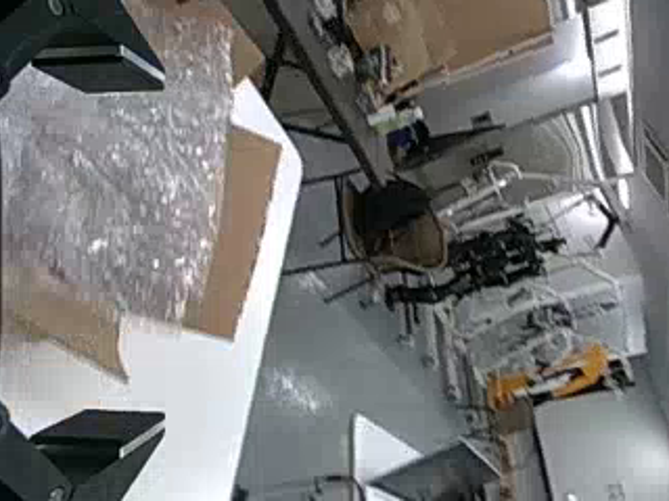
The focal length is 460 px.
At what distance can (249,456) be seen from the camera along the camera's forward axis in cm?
183.8

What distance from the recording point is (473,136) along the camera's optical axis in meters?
4.497

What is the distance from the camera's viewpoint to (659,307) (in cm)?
628.2

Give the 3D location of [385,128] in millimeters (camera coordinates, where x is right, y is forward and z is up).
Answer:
(196, 1694, 460)

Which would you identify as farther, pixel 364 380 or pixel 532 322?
pixel 532 322

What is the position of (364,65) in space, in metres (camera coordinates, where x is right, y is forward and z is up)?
(0.114, 1.661, 0.681)

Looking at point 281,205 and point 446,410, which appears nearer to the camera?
point 281,205

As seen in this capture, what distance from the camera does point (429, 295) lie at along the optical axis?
3406mm

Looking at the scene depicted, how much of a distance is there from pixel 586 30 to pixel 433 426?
3.567 metres

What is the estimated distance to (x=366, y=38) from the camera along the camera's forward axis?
176.6 centimetres

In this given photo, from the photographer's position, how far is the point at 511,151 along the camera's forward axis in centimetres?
457.7

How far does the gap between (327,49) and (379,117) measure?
1.014ft

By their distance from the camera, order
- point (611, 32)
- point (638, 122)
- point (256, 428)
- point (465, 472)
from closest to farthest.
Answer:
point (465, 472)
point (256, 428)
point (611, 32)
point (638, 122)

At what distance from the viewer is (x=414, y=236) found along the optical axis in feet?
7.473

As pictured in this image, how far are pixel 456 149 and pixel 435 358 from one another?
209.2cm

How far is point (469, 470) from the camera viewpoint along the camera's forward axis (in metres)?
1.025

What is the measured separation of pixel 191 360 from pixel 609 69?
4.503 m
